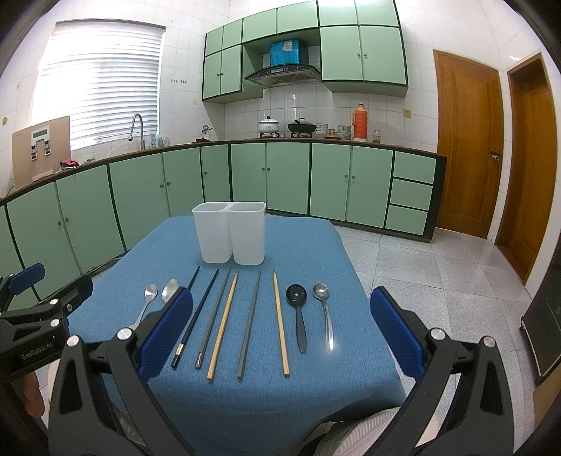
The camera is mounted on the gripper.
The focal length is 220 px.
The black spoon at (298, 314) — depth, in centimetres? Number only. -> 31.1
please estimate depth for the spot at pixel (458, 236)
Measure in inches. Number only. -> 67.6
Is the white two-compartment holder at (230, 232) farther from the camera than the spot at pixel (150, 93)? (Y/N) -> N
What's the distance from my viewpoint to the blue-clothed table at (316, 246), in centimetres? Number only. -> 54.1
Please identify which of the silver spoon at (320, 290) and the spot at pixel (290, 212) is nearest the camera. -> silver spoon at (320, 290)
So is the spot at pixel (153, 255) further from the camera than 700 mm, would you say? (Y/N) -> N
